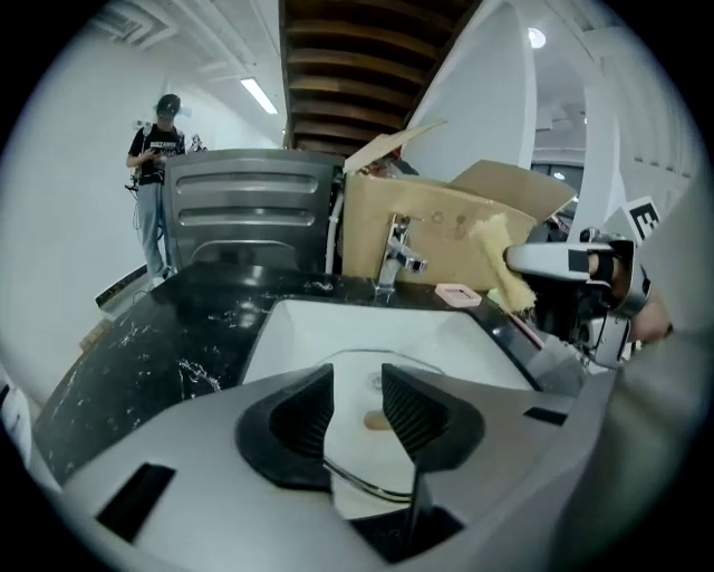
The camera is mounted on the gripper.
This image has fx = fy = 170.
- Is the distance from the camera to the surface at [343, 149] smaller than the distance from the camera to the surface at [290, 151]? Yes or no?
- No
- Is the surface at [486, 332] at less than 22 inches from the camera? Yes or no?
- Yes
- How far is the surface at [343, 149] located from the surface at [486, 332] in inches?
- 93.0 inches
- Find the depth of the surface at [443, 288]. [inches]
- 16.4 inches
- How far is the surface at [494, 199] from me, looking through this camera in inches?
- 19.4 inches
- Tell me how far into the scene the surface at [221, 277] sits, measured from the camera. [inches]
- 12.1 inches
